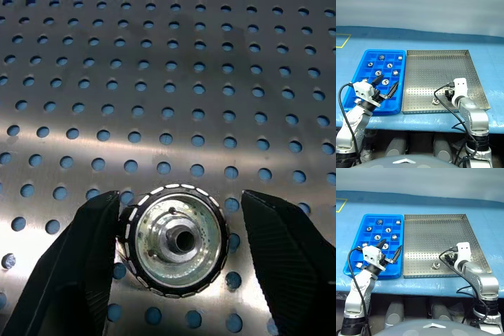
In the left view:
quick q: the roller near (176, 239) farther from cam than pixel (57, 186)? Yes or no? No
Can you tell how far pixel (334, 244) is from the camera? 13.5 cm
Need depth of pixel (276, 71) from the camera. 17.6 cm
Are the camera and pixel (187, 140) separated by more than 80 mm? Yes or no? Yes
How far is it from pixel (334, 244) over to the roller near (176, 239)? 8.9 cm
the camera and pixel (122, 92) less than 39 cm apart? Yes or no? Yes
